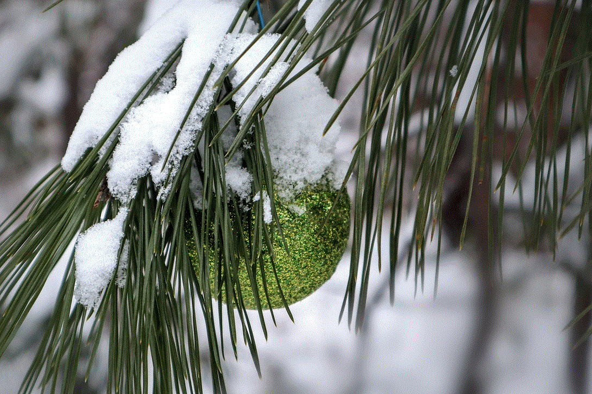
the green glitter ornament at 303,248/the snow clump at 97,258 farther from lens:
the green glitter ornament
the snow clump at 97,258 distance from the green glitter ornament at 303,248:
9.3 cm
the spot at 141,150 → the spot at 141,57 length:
4.5 cm
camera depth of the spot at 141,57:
29.4 cm
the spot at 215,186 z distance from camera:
27.2 cm
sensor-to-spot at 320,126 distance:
30.0 cm
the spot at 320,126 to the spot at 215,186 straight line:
5.8 cm
